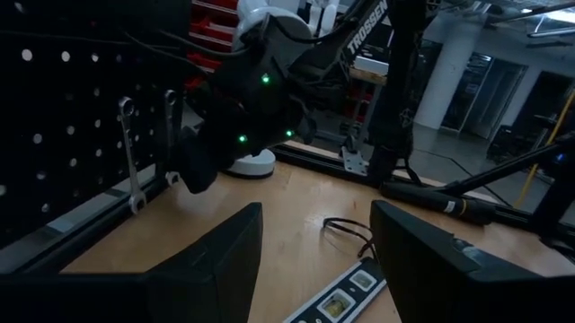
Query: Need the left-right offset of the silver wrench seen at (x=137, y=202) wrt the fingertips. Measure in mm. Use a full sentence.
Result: Measured left/right from the fingertips, the silver wrench seen at (x=137, y=202) sits 198mm left.
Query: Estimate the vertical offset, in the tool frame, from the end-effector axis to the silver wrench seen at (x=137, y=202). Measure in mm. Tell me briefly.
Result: It's 110mm down in the gripper's frame.
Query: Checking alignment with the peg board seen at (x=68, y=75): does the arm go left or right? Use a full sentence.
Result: Horizontally, the peg board seen at (x=68, y=75) is offset from the gripper to the left.
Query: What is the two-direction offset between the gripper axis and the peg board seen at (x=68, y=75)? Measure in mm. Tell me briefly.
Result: Move the gripper 199mm left and 43mm up.
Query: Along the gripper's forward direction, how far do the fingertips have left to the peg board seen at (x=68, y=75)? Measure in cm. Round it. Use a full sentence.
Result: Along the tool axis, the peg board seen at (x=68, y=75) sits beyond the tool tip by 16cm.
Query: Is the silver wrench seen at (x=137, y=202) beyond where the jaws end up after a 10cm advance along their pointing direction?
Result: yes
